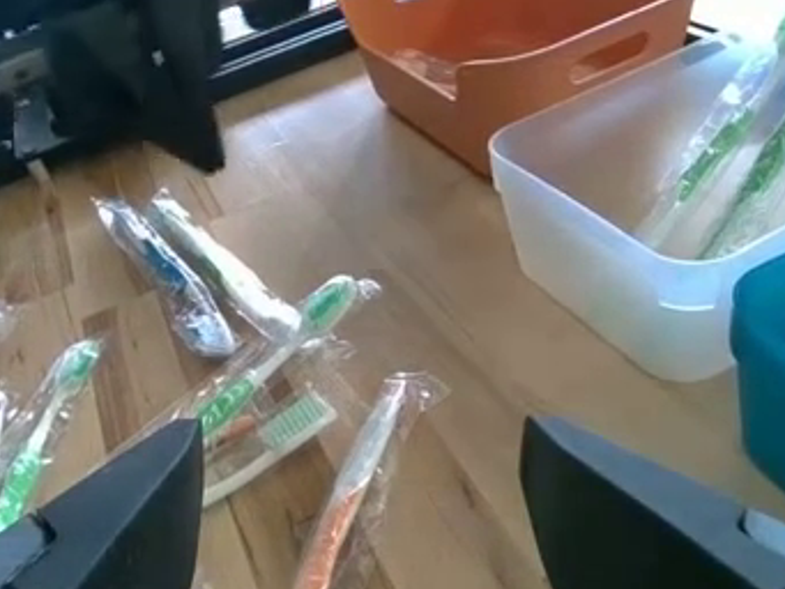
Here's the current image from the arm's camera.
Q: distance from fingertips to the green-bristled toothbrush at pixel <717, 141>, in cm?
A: Looks like 29.3 centimeters.
